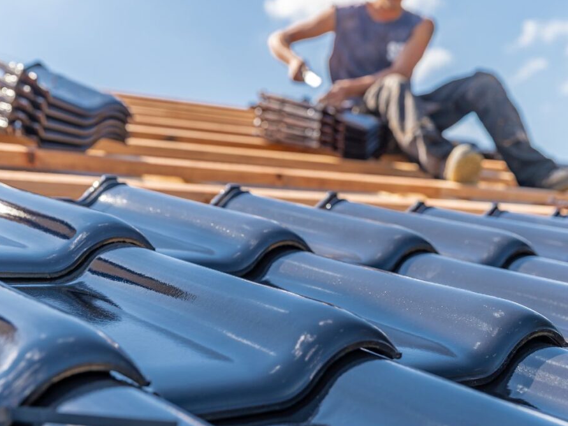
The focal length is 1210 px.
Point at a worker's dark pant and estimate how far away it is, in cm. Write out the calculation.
Position in the image: (447, 111)
Edge pixels: (365, 95), (554, 162)
Apparent size = √((554 - 365)² + (162 - 95)²) = 201 px
Physical size ≈ 66.1 cm
Distance = focal length × physical size / apparent size = 1210 × 66.1 / 201 = 397.9 cm
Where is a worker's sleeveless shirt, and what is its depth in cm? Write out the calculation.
Position in the image: (367, 42)
Edge pixels: (329, 60), (419, 16)
Apparent size = √((419 - 329)² + (60 - 16)²) = 100 px
Physical size ≈ 36.4 cm
Distance = focal length × physical size / apparent size = 1210 × 36.4 / 100 = 440.4 cm
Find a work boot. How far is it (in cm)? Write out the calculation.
Position in the image: (463, 164)
Edge pixels: (452, 181), (475, 148)
Apparent size = √((475 - 452)² + (181 - 148)²) = 40 px
Physical size ≈ 11.7 cm
Distance = focal length × physical size / apparent size = 1210 × 11.7 / 40 = 353.9 cm
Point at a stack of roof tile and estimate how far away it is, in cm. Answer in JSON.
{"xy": [31, 102], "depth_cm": 306.3}
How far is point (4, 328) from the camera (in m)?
1.682
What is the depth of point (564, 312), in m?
1.984
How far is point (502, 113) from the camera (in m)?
4.017
